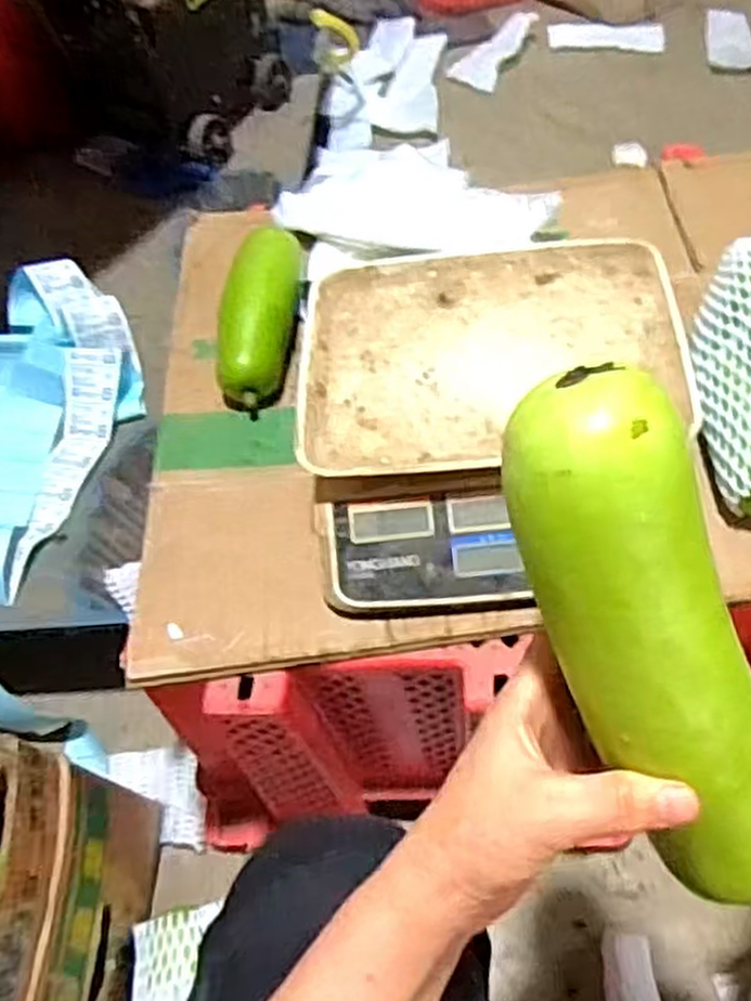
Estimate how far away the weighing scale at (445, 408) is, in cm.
63.7
